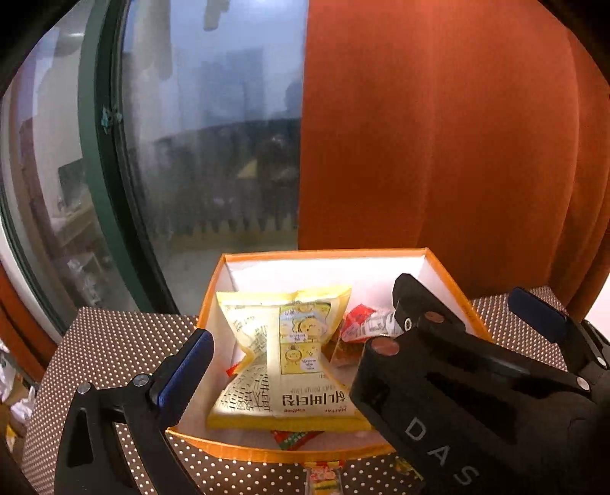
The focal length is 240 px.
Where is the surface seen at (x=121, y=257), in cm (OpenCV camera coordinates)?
(-43.1, -1.5, 41.7)

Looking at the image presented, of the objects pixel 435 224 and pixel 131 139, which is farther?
pixel 131 139

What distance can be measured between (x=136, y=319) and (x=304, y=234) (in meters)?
0.338

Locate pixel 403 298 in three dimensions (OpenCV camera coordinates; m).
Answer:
(0.039, 0.014, 0.091)

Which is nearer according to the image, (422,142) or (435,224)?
(422,142)

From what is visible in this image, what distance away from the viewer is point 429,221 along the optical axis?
0.285 m

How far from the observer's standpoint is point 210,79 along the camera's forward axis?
29.4 cm

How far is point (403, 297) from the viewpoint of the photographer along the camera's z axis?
9.2cm

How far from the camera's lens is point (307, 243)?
29.8cm

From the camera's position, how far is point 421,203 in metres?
0.268

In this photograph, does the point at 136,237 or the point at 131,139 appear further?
the point at 136,237

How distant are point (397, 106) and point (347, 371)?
0.305 m

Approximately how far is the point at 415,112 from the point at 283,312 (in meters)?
0.253

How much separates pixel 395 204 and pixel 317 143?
0.395 feet

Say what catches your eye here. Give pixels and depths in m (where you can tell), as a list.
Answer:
- red packet (291, 438): 0.186 m
- window (209, 152)
- yellow snack bag (289, 362): 0.188 m
- orange box (324, 254): 0.300 m

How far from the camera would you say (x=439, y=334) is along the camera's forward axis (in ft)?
0.204

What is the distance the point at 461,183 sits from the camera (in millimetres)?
248

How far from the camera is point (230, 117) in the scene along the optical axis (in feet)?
1.132
